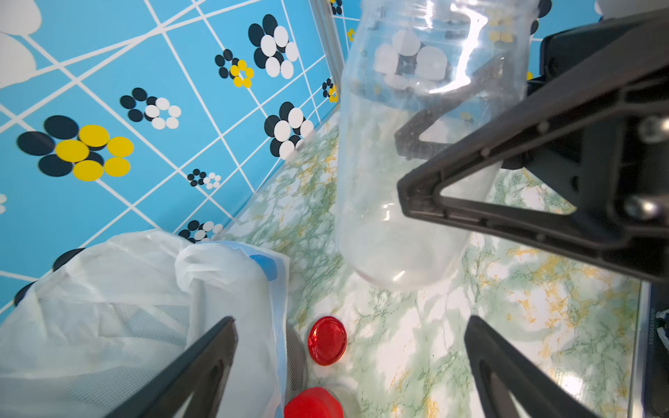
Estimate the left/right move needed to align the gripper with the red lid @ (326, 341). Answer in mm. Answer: left 32
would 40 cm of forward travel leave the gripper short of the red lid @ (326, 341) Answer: no
